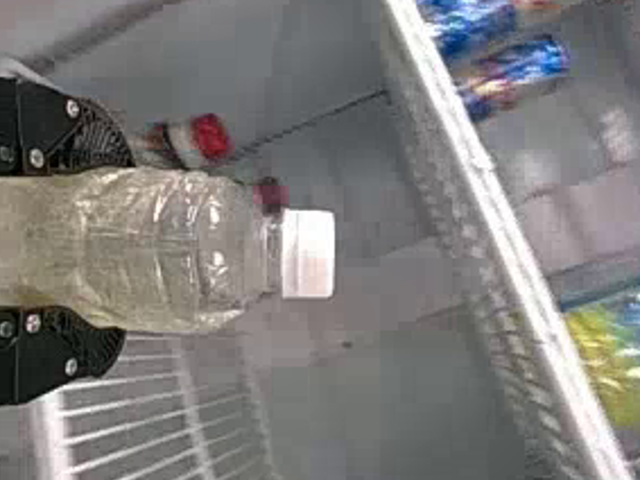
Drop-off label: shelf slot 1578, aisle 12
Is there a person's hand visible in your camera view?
No, there is no hand in view.

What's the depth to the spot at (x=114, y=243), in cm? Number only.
13.9

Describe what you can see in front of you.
A clear plastic bottle with a white cap is held between two black gripper fingers on the left. Behind it are white wire racks or baskets over a grey surface, with a red-capped item lying beyond the bottle. Shiny blue packages are at the upper right, and something yellow and green is at the lower right edge.

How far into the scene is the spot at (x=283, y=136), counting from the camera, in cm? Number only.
67.8

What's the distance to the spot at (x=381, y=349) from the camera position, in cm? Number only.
59.3

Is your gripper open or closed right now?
Closed around a bottle

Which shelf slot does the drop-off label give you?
Slot 1578

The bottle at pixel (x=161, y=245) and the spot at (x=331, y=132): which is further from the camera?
spot at (x=331, y=132)

